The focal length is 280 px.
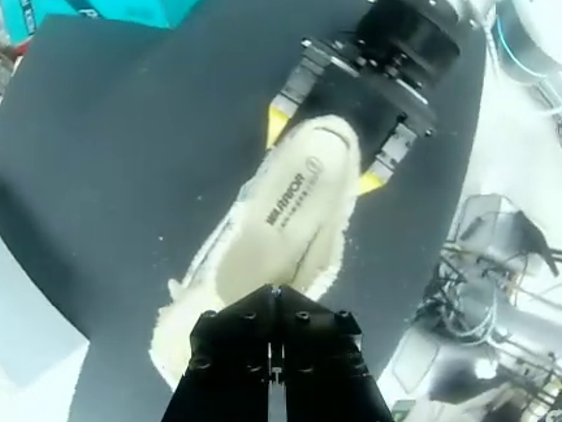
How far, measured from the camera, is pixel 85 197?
0.25m

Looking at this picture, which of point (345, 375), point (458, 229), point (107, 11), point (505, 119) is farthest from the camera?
point (505, 119)

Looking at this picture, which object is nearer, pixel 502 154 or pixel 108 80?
pixel 108 80

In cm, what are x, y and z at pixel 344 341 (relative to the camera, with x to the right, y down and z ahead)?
(1.9, 4.0, 7.6)

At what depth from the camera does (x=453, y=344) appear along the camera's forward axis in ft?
2.50

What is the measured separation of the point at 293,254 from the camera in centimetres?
24.0

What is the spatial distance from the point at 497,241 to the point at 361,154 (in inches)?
33.55

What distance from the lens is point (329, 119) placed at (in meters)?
0.22

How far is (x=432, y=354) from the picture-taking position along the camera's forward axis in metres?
0.75

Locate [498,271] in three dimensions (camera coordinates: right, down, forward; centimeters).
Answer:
(80.9, 24.3, 76.9)

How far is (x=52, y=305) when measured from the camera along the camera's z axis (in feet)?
0.81

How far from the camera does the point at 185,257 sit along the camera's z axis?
259 millimetres

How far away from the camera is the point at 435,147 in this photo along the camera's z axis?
273 mm

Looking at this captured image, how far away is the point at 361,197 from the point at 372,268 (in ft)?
0.25

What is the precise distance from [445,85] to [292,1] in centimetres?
21.6

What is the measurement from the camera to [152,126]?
10.01 inches

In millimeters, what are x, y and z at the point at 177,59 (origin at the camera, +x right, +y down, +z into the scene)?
(-114, -165, 254)

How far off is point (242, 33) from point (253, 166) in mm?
154

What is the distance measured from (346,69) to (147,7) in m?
0.22

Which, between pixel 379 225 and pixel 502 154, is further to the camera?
pixel 502 154

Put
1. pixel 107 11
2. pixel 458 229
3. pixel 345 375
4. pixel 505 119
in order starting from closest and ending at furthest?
1. pixel 345 375
2. pixel 107 11
3. pixel 458 229
4. pixel 505 119

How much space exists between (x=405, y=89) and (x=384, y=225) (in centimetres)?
13.9

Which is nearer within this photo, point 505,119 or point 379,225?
point 379,225
